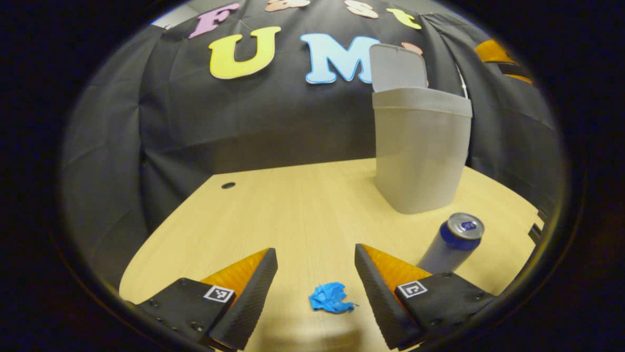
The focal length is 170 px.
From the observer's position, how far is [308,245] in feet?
0.958

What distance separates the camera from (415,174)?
309 millimetres

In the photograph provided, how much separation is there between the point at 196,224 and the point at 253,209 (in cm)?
17.4

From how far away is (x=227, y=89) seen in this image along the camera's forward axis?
1.906 ft

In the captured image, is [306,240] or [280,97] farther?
[280,97]

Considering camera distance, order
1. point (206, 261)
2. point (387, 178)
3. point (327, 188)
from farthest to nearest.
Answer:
point (327, 188)
point (387, 178)
point (206, 261)

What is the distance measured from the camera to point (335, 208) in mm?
412

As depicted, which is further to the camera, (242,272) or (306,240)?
(306,240)

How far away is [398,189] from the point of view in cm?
35.8

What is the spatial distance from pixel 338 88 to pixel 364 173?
0.433m

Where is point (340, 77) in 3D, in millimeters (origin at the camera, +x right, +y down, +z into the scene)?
(127, -497, 619)

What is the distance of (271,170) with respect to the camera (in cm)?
73.8

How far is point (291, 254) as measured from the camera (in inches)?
10.66

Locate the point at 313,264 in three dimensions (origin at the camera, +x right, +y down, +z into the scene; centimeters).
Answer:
(0.2, 16.8, 24.5)

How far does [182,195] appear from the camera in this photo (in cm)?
76.5

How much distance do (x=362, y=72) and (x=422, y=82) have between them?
300 millimetres

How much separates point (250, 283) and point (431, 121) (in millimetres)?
378
